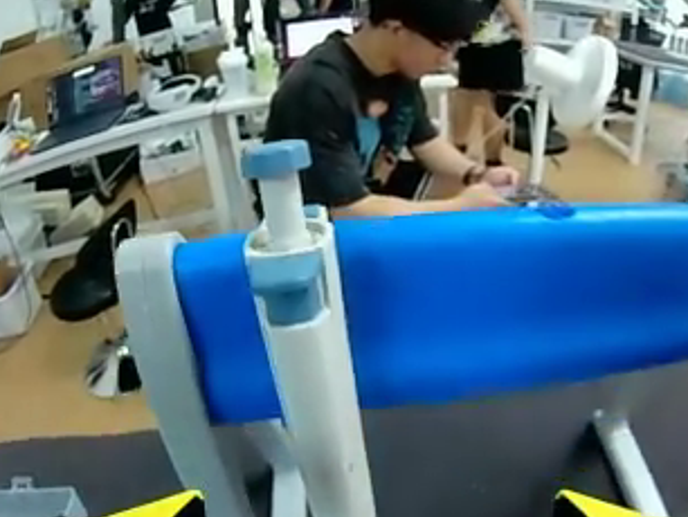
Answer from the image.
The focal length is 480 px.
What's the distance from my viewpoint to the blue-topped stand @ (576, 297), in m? 0.157 meters
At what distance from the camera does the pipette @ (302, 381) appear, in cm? 12.9 centimeters
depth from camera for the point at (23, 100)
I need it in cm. 228.2 centimeters
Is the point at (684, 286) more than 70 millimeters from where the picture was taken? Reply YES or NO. YES
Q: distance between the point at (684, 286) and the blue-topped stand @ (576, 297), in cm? 5.2 centimeters
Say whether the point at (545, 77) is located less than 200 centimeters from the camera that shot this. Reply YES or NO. YES
